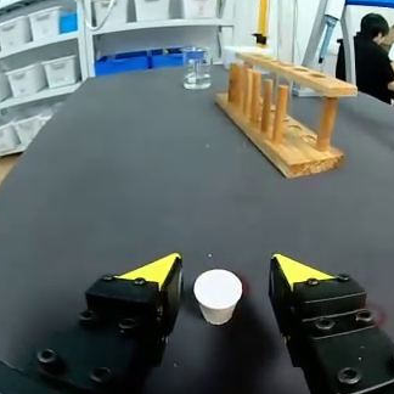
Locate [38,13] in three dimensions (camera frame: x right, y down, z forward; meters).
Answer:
(-1.284, -1.308, 1.302)

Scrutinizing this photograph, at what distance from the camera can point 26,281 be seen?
14.0cm

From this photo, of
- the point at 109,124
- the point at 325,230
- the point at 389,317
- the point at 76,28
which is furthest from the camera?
the point at 76,28

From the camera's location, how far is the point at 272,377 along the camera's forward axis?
0.309ft

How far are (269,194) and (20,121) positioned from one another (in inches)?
89.39

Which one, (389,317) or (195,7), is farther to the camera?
(195,7)

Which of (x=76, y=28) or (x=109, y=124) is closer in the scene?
(x=109, y=124)

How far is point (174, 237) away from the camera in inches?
6.84

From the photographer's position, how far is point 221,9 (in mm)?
1883

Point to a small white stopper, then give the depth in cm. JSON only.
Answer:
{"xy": [219, 295], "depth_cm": 10.9}

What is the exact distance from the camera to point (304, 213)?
7.21 inches

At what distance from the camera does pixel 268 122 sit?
0.874 feet

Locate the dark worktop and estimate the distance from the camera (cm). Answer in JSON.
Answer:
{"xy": [78, 197], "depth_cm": 21.3}

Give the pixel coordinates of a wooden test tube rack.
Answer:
[286, 118]

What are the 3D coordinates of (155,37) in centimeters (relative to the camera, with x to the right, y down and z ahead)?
(-43.4, -146.3, 204.0)

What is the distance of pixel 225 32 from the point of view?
2.041 meters

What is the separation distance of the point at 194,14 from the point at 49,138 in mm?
1791

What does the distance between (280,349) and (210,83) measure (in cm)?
50.5

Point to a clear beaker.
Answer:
[196,68]

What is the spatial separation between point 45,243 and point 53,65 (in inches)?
80.33

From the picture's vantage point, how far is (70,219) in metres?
0.191
